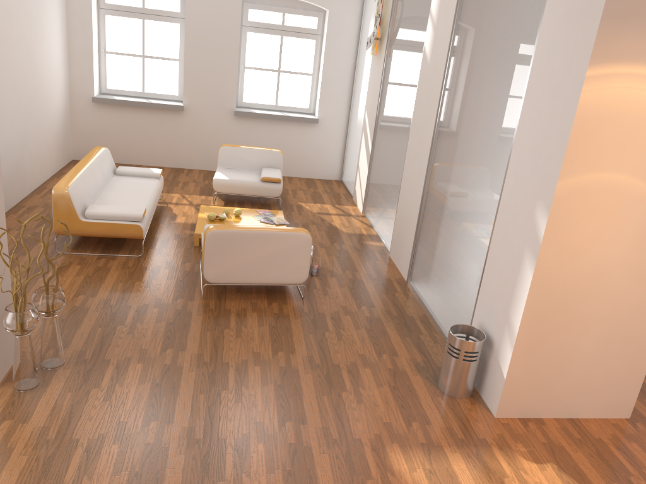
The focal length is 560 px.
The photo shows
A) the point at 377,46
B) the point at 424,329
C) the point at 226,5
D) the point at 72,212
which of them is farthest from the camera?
the point at 226,5

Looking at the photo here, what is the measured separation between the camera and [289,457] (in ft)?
10.3

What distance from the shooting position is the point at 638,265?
343cm

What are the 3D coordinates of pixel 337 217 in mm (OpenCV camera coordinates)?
(189, -324, 7460)

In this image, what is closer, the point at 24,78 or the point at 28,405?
the point at 28,405

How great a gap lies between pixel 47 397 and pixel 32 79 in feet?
16.0

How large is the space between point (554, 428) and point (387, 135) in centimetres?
406

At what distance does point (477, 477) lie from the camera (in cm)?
317

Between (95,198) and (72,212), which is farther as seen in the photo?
(95,198)

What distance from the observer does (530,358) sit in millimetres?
3574

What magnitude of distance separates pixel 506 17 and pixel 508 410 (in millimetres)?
2705

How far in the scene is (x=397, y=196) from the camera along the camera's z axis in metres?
6.22

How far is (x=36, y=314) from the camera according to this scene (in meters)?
3.31

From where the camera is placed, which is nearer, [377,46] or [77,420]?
[77,420]

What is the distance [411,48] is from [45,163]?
4988mm

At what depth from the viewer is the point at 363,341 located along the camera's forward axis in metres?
4.46

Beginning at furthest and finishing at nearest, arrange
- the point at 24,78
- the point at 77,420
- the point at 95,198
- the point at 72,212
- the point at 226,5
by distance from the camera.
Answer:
the point at 226,5 > the point at 24,78 > the point at 95,198 > the point at 72,212 > the point at 77,420

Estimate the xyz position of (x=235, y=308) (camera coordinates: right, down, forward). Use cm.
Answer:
(-74, 56, 473)

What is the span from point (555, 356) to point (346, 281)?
2333mm

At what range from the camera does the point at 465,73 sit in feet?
15.0

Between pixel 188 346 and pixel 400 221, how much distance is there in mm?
2806

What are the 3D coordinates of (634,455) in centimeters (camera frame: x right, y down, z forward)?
(195, 134, 350)

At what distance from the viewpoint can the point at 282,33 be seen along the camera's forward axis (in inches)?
346
